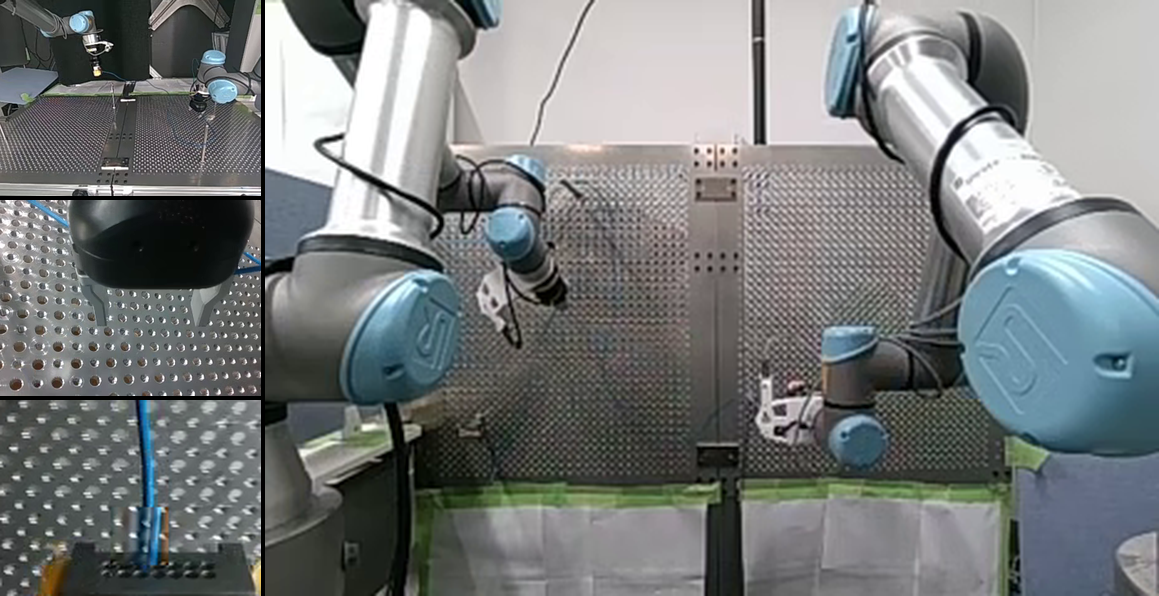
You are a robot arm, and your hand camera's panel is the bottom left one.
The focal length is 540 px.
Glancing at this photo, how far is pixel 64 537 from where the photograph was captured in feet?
1.28

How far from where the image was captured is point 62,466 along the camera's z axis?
1.232 ft

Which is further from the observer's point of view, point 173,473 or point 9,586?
point 9,586

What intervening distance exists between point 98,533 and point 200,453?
3.59 inches

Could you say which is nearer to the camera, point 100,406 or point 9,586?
point 100,406

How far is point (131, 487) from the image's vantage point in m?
0.38

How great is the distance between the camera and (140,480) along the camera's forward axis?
0.38 meters

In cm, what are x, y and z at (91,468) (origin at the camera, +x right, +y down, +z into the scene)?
(-2.7, -2.0, 37.4)

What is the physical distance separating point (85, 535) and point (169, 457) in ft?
0.27

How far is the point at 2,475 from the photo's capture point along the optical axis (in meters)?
0.38

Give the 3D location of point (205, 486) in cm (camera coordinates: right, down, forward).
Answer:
(5.2, -0.8, 37.4)

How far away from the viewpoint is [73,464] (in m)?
0.37

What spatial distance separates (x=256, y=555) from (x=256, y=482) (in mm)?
54

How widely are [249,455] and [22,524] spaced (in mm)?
165

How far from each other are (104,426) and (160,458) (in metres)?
0.04

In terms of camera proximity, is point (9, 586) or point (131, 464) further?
point (9, 586)

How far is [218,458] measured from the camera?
1.206ft

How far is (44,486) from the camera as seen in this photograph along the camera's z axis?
379 mm

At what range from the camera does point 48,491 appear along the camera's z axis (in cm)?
38.0

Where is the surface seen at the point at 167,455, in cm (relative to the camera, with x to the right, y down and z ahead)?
(2.5, -2.9, 36.9)

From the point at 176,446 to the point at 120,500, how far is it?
5.4 cm
